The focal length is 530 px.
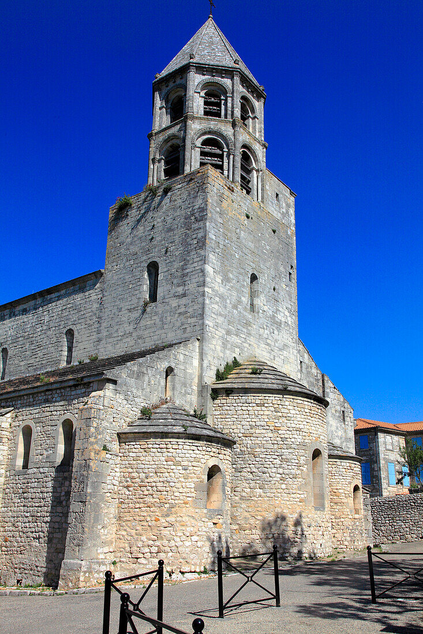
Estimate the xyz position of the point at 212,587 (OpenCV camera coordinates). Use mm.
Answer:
(12, 5576, 10812)

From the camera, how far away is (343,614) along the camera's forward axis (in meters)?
8.09

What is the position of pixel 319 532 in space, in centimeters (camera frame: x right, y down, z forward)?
(313, 627, 1524)

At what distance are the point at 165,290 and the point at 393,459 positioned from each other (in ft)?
86.3

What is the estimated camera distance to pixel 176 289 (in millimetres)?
18000

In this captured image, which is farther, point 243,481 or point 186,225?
point 186,225

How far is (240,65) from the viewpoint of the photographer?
2223 centimetres

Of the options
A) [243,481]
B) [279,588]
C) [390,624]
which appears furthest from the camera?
[243,481]

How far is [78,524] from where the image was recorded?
11.9m

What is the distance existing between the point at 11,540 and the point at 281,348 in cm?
1133

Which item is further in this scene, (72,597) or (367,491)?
(367,491)

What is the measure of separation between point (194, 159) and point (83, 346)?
8.38 m

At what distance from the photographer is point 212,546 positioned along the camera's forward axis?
12.9 m

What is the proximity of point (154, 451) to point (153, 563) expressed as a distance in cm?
254

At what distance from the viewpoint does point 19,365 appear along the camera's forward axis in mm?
22984

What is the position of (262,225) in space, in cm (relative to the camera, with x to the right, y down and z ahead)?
(202, -365, 2094)

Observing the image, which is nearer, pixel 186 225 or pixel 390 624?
pixel 390 624

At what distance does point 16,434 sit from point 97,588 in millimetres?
5586

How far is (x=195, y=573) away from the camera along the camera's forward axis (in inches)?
482

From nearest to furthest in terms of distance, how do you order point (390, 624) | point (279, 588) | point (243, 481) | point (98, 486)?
point (390, 624) < point (279, 588) < point (98, 486) < point (243, 481)

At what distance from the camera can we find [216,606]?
9.00m

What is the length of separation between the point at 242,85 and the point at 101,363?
44.2 feet

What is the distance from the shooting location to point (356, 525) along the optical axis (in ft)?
61.0
